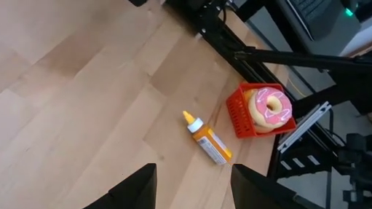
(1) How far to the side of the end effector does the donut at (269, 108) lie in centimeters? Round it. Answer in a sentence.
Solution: That's 18 cm right.
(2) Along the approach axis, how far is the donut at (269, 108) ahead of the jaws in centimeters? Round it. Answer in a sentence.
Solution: I'd say 35 cm.
